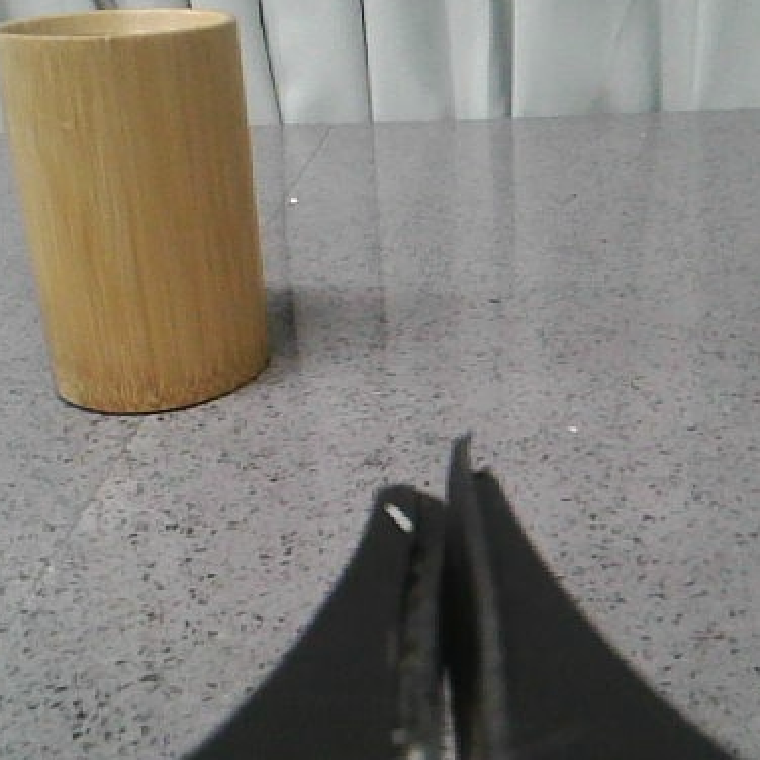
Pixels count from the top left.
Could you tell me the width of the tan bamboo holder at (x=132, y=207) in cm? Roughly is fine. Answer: The tan bamboo holder at (x=132, y=207) is approximately 8 centimeters in width.
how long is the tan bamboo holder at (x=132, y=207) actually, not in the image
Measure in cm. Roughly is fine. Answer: At its longest, the tan bamboo holder at (x=132, y=207) measures roughly 15 centimeters.
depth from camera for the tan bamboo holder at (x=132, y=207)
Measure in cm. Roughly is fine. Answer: The tan bamboo holder at (x=132, y=207) lies at roughly 32 centimeters from the camera.
